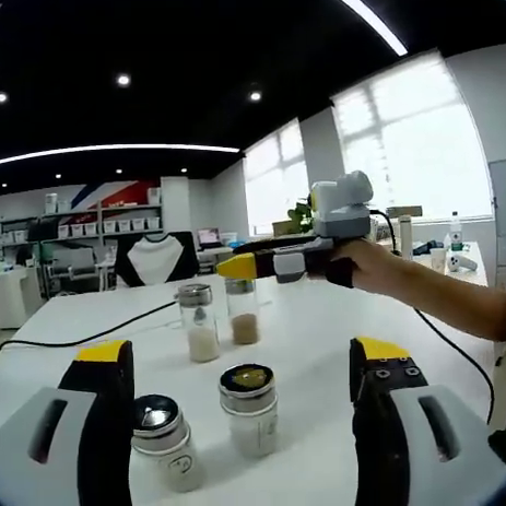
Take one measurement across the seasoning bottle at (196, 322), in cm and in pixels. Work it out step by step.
Actual span ≈ 5.2 cm
Edges: (182, 325), (215, 319)
Span in pixels = √((215 - 182)² + (325 - 319)²) = 34 px
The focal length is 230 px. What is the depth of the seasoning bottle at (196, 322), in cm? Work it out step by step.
Depth = focal length · actual span / span in pixels = 230 · 5.2 / 34 = 35.2 cm
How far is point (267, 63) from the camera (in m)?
2.185
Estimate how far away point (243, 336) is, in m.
0.390
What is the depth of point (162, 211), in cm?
500.0
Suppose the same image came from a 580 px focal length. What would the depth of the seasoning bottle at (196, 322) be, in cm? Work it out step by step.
Depth = focal length · actual span / span in pixels = 580 · 5.2 / 34 = 88.7 cm
